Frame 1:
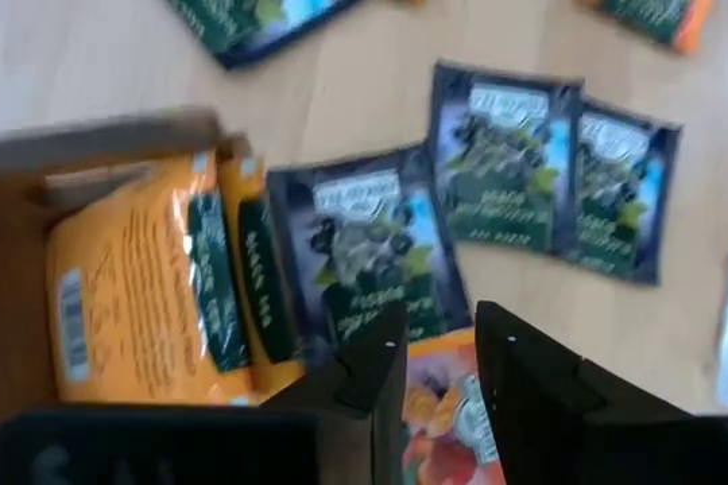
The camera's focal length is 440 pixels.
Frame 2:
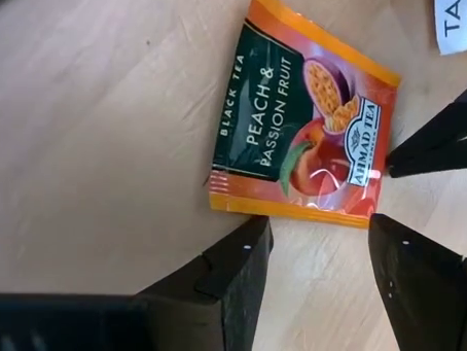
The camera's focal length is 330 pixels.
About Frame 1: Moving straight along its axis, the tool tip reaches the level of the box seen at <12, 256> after 0.4 inches.
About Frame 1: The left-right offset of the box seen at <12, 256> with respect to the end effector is 4.4 inches to the left.
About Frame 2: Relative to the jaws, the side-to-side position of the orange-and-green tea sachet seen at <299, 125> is 0.1 inches to the left.
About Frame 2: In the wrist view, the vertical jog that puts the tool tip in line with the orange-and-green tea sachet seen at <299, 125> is 1.2 inches up.
